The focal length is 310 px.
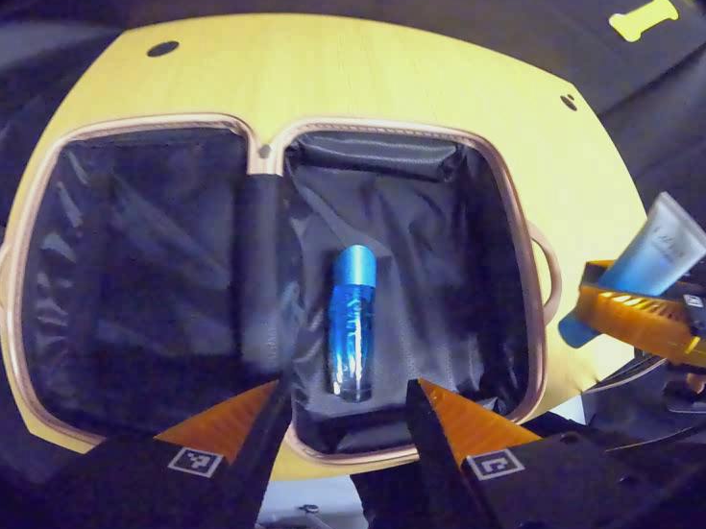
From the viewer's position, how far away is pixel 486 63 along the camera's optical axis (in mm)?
458

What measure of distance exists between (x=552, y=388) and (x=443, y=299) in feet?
0.772

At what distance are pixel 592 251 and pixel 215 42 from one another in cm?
71.3

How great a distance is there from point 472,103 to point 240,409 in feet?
1.728

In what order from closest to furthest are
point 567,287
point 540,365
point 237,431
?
point 237,431, point 540,365, point 567,287

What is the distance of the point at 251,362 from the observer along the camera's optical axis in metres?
0.176

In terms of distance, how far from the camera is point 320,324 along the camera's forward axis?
0.248 m

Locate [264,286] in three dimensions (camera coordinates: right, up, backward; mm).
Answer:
(-56, -16, -190)

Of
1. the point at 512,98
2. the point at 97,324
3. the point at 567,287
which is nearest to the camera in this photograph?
the point at 97,324

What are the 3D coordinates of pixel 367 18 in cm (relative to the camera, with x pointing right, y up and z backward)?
(2.9, 52.5, -40.1)

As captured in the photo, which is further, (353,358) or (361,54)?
(361,54)

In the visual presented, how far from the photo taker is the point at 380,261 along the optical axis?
0.897 ft

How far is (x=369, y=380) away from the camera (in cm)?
23.0

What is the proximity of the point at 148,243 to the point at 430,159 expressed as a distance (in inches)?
10.31

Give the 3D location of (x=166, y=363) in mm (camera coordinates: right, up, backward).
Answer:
(-131, -82, -179)

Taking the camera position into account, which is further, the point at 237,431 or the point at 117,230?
the point at 117,230

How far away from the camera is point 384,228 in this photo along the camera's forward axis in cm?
28.2

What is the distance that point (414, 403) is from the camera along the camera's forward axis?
0.123m

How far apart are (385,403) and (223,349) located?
14.5 centimetres

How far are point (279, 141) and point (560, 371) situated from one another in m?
0.447

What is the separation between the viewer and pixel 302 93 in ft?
1.084

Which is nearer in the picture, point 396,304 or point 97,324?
point 97,324

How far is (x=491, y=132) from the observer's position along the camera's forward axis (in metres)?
0.398
